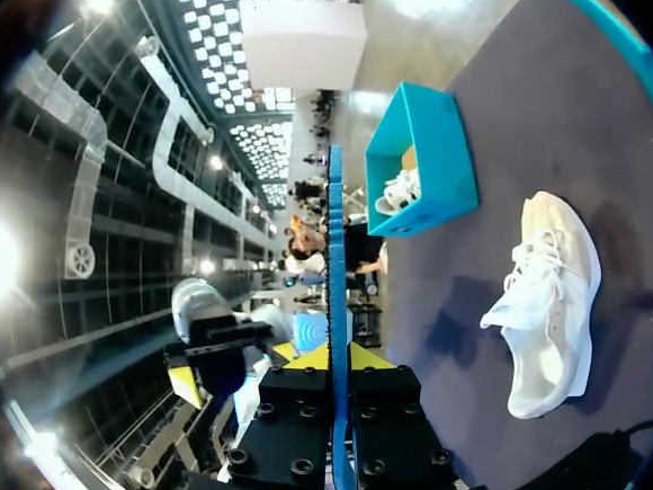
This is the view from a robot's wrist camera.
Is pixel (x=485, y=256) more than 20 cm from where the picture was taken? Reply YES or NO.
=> YES
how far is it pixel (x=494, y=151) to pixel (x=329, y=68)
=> I'd say 570.3 cm.
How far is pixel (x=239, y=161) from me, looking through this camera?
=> I'd estimate 712.3 cm.
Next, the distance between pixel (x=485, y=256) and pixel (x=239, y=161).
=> Best guess: 796.3 cm.
